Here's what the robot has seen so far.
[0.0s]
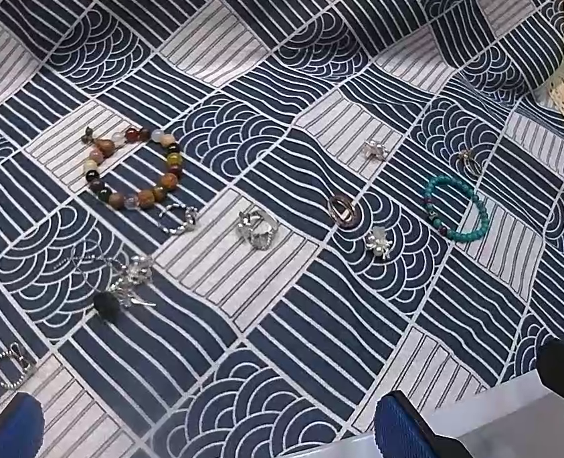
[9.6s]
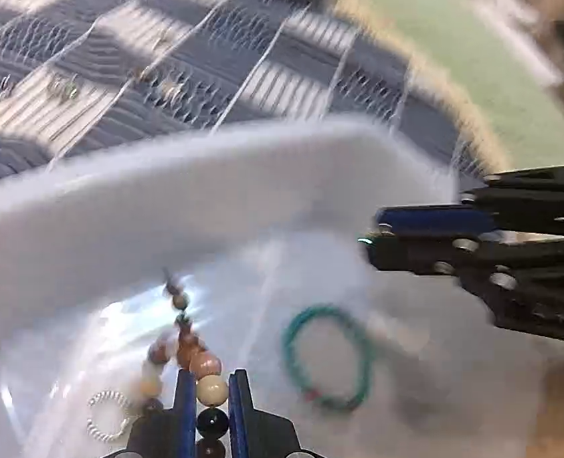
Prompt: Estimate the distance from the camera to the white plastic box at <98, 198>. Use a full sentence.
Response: The distance between the lens and the white plastic box at <98, 198> is 0.141 m.

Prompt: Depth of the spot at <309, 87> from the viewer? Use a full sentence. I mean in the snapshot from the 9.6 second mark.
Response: The estimated depth of the spot at <309, 87> from the camera is 0.380 m.

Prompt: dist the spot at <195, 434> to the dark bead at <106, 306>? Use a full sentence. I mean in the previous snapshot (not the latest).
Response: The direct distance between the spot at <195, 434> and the dark bead at <106, 306> works out to 0.085 m.

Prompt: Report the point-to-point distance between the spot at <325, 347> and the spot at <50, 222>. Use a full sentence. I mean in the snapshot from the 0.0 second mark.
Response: The spot at <50, 222> lies at a distance from the spot at <325, 347> of about 0.184 m.

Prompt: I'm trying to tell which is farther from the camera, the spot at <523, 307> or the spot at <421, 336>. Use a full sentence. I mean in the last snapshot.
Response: Of the spot at <523, 307> and the spot at <421, 336>, the one sitting further away is the spot at <421, 336>.

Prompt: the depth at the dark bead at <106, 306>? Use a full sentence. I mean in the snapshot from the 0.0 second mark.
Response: From where the picture was taken, the dark bead at <106, 306> is about 0.205 m away.

